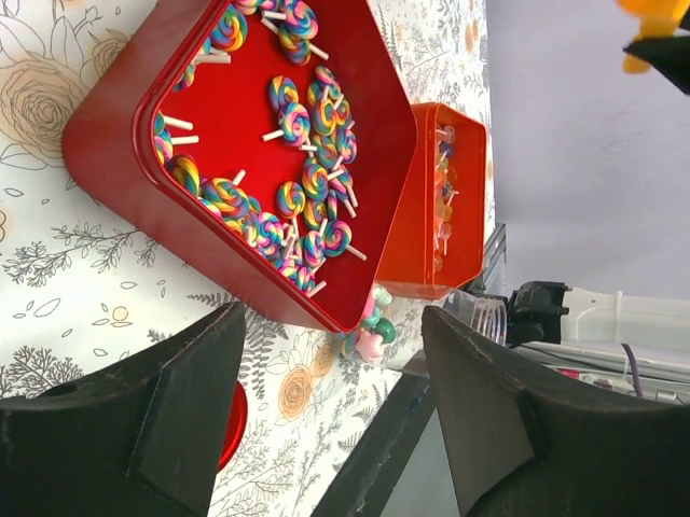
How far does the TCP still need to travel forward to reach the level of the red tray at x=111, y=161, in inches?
1.9 in.
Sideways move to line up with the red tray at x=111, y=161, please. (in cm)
8.3 cm to the left.
